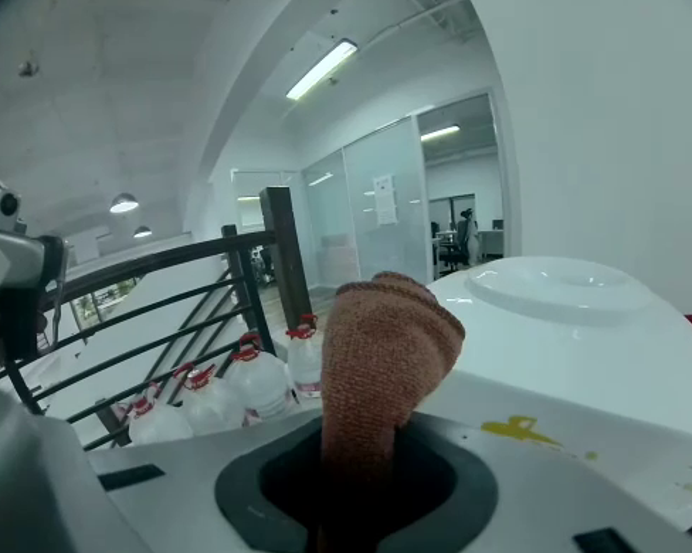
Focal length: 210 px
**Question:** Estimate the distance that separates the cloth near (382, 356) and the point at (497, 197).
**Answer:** The distance is about 5.68 meters.

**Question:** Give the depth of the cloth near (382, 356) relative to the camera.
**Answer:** Depth: 0.07 meters.

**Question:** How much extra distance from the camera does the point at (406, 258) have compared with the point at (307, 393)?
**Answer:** Around 1.83 meters, I think.

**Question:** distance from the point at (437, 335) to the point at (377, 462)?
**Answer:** My estimate is 0.06 meters.

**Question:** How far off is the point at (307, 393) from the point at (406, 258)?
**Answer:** That's roughly 2.26 meters.

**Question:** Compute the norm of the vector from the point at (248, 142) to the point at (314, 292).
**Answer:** Best guess: 2.98 meters.

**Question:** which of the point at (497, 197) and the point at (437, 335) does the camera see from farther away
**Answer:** Farther: the point at (497, 197)

